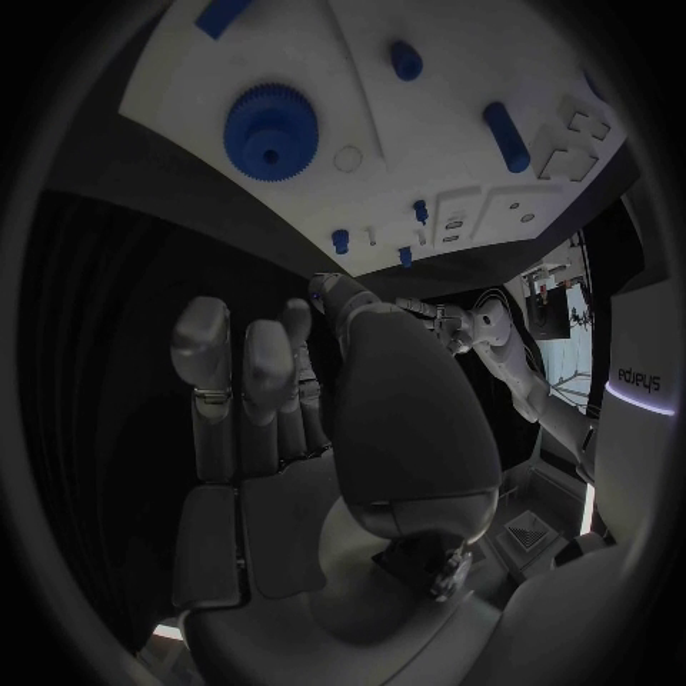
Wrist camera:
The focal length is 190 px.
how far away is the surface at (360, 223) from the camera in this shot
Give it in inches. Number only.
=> 8.5
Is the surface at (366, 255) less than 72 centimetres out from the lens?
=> Yes
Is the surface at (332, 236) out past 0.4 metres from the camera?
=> No
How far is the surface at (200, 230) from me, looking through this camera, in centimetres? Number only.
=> 16.7
